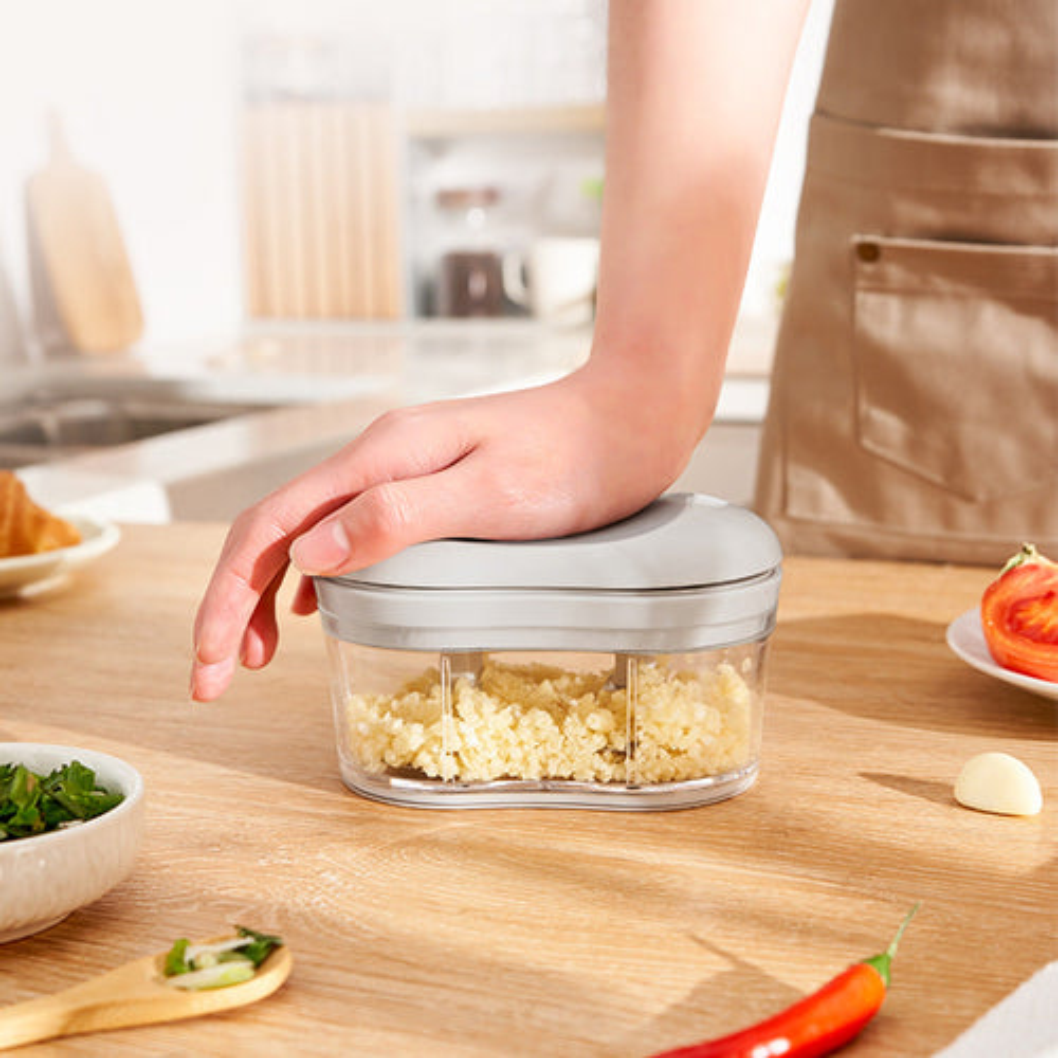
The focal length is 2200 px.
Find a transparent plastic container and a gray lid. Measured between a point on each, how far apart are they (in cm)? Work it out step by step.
Transparent plastic container: at (559, 665), depth ≈ 71.0 cm
Gray lid: at (574, 587), depth ≈ 69.3 cm
Gap across the image ≈ 2.6 cm
Depth gap = 71.0 − 69.3 = 1.7 cm
Distance = √(gap across the image² + depth gap²) = √(2.6² + 1.7²) = 3.1 cm
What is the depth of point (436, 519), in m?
0.693
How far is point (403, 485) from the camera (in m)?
0.687
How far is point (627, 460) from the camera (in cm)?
72.6
